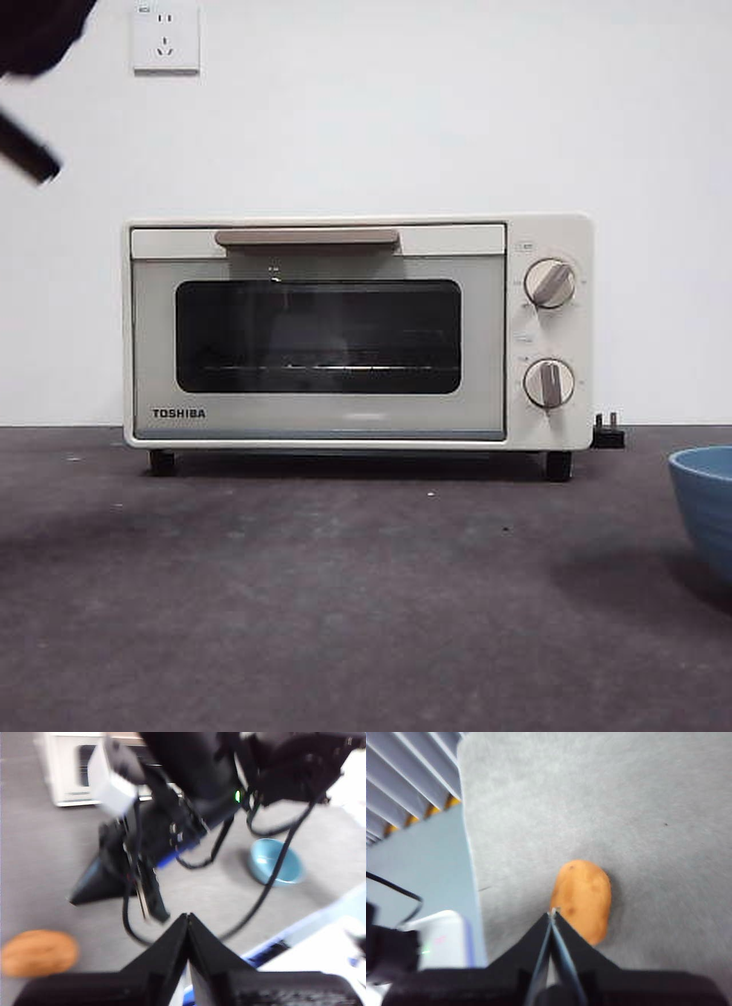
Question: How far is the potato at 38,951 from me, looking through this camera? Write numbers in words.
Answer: thirty-five centimetres

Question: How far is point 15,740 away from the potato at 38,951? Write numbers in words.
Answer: fifty-two centimetres

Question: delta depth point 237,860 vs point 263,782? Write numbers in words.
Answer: thirty-five centimetres

